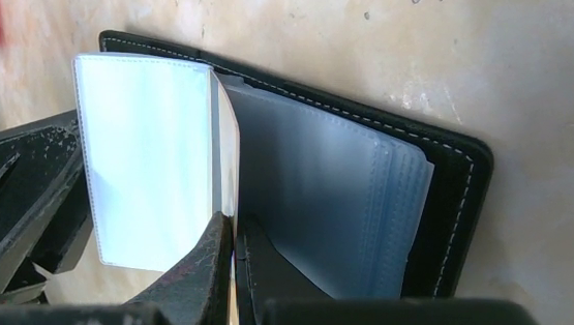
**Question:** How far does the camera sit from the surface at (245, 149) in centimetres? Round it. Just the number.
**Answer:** 14

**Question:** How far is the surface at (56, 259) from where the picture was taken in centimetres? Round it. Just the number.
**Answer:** 20

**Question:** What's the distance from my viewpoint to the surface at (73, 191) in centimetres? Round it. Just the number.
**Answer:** 20

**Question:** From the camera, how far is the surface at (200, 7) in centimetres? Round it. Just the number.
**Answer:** 15

